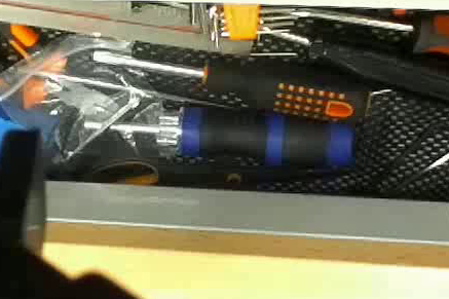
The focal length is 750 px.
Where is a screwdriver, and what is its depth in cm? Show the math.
Location: (294, 89)
Edges: (92, 56), (367, 102)
Apparent size = √((367 − 92)² + (102 − 56)²) = 279 px
Actual size ≈ 19.2 cm
Distance from the camera = focal length × actual size ÷ apparent size = 750 × 19.2 ÷ 279 = 51.6 cm
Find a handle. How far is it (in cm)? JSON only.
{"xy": [417, 77], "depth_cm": 50.2}
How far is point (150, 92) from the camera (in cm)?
54.0
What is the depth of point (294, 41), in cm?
51.5
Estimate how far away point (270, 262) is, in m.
0.46
